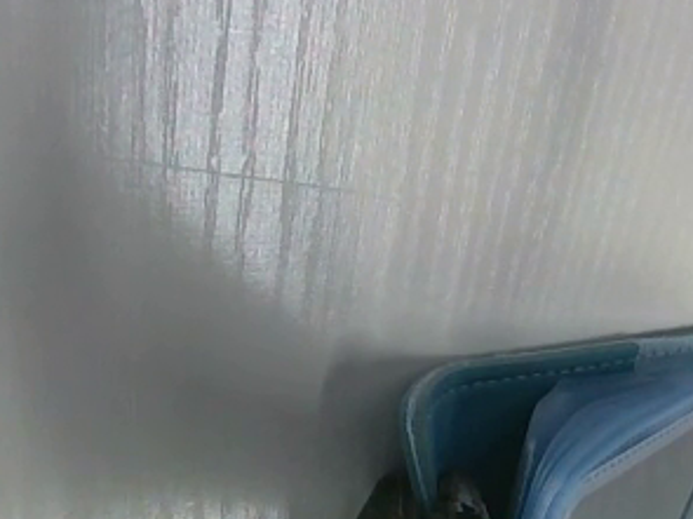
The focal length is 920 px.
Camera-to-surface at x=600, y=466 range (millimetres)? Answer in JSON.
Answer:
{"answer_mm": 132}
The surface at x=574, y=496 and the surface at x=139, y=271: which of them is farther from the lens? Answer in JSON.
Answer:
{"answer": "surface at x=574, y=496"}
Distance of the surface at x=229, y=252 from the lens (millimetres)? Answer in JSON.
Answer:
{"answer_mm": 112}
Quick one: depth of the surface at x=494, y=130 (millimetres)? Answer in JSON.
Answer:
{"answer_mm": 122}
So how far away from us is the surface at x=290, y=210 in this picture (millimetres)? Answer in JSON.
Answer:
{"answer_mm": 113}
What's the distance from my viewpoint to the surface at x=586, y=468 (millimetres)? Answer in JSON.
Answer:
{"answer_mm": 130}
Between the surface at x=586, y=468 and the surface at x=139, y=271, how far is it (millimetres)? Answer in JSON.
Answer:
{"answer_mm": 69}
